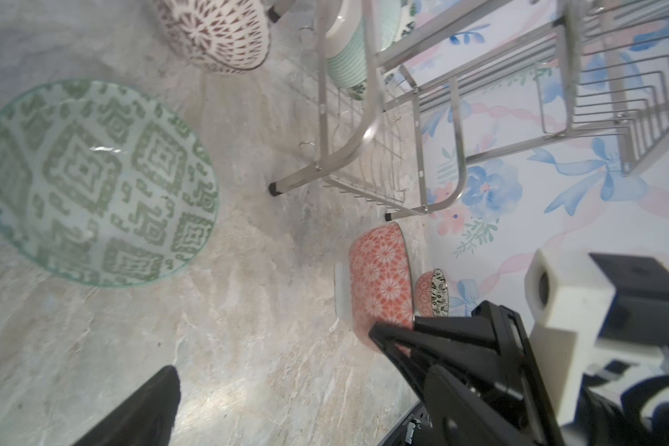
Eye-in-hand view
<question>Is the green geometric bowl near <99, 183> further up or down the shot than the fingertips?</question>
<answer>up</answer>
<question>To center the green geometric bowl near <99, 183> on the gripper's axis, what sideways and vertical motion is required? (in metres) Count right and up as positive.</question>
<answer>-0.148, 0.033</answer>
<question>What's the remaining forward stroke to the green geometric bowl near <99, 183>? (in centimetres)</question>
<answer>12.4</answer>
